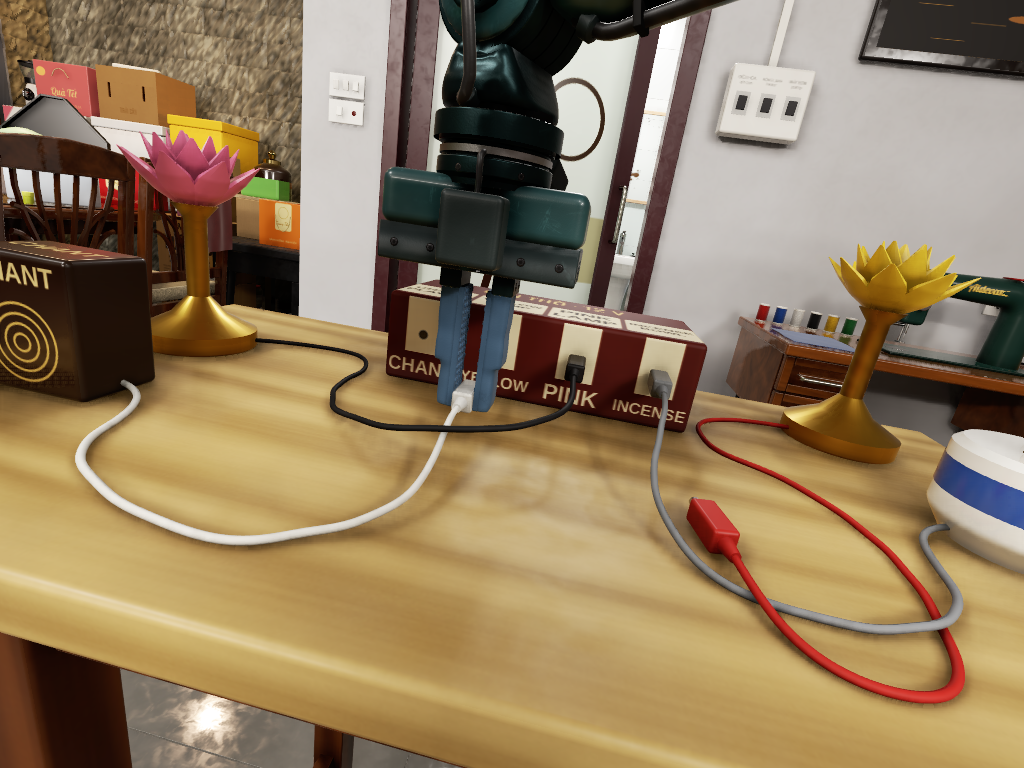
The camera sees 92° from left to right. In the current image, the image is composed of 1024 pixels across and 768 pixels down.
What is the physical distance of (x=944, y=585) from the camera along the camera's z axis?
0.235 meters

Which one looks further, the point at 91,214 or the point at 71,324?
the point at 91,214

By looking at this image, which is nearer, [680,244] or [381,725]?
[381,725]

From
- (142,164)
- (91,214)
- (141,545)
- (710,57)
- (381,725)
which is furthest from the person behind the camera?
(91,214)

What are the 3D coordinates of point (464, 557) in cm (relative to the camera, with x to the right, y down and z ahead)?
(-1.9, 7.1, 20.3)

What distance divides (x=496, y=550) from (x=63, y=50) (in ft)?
16.651

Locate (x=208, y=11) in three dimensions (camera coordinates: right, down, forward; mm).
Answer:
(-1960, -2406, 3212)

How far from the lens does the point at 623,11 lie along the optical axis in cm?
21.5

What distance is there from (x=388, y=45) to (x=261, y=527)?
180.6 cm

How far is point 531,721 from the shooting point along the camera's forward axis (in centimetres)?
14.2

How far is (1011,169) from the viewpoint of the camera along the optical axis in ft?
4.614

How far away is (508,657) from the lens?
0.523 feet

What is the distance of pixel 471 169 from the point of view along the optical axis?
0.248 metres

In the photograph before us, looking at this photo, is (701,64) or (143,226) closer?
(701,64)

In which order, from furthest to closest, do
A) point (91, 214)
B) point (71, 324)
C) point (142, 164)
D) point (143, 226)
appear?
point (143, 226) > point (91, 214) > point (142, 164) > point (71, 324)

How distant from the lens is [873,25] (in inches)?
53.12

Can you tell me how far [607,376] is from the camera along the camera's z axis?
0.371 meters

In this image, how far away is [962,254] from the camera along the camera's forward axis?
148.4cm

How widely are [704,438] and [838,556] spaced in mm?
129

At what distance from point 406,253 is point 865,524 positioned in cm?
29.9

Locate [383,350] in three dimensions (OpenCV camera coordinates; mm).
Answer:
(-122, -32, 472)

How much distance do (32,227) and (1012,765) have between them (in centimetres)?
213.6

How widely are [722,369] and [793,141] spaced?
706 millimetres
